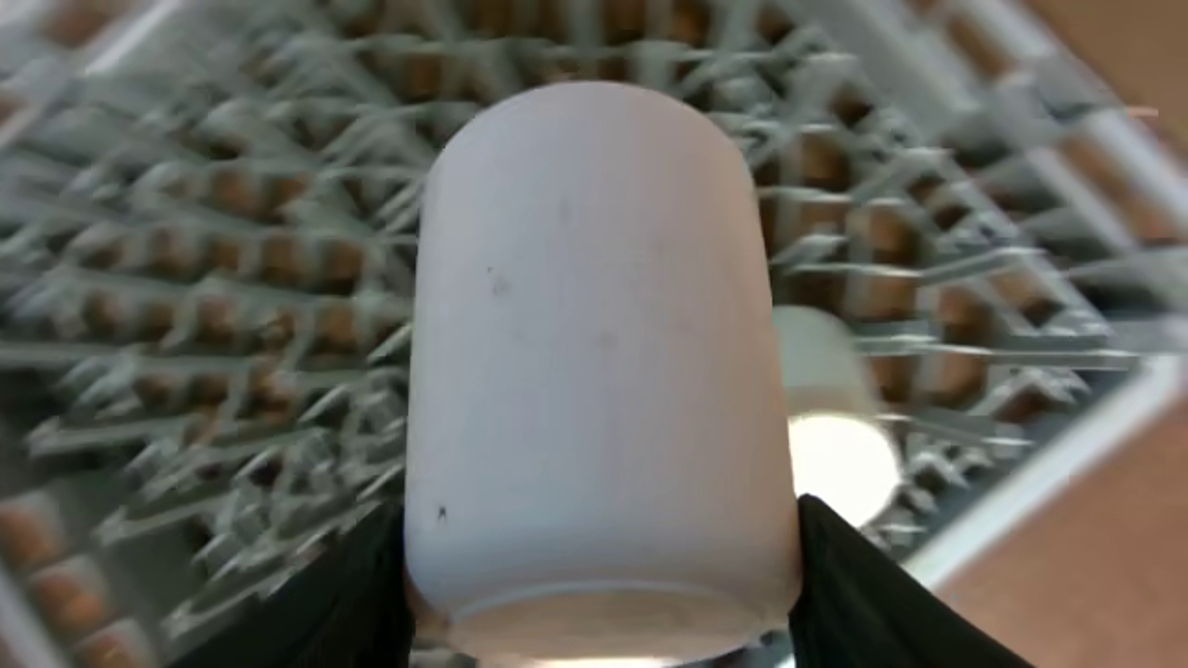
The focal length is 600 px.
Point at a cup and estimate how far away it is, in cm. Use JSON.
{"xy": [591, 334], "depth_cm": 7.8}
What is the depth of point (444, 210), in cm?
9.5
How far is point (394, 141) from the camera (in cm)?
33.9
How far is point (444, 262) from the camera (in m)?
0.091
